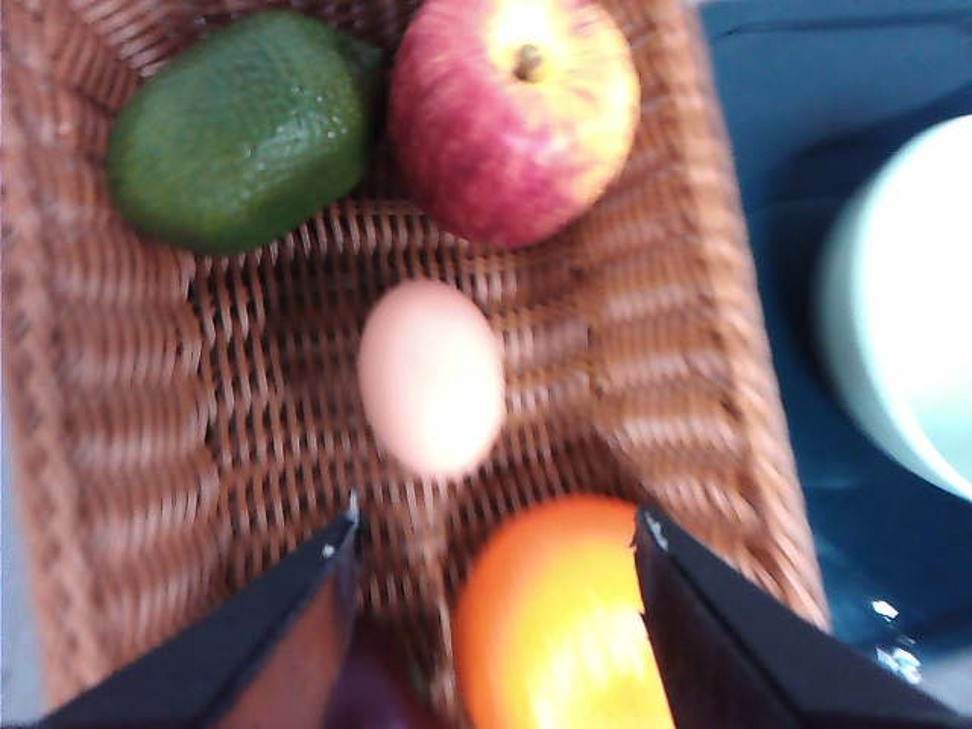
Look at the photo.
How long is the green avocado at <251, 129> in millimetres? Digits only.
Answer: 85
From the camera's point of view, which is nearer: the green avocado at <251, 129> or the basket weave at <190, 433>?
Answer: green avocado
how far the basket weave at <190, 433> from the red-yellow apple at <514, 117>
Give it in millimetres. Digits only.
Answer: 133
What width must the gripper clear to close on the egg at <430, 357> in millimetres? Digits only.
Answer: 43
